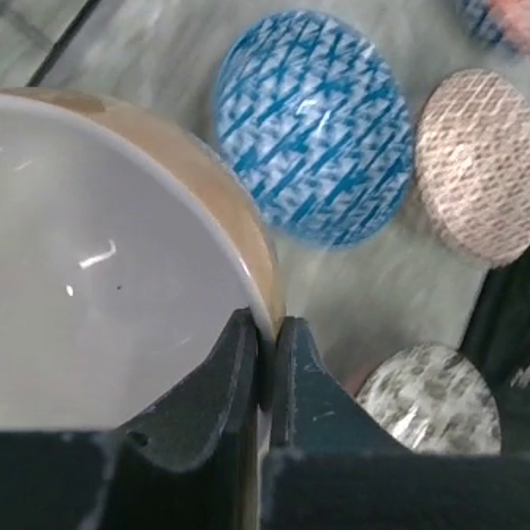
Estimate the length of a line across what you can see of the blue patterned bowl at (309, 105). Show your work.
Actual size ~ 11.7 cm
Edge pixels: (252, 28), (381, 227)
Size in the image = sqrt((381 - 252)**2 + (227 - 28)**2) = 237 px
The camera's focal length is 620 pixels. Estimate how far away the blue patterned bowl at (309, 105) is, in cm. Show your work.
Distance from the camera = focal length * actual size / size in the image = 620 * 11.7 / 237 = 30.6 cm
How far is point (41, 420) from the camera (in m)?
0.179
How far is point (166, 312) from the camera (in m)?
0.180
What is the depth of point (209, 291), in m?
0.168
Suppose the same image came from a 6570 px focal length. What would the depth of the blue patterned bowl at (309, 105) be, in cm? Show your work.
Distance from the camera = focal length * actual size / size in the image = 6570 * 11.7 / 237 = 324.3 cm
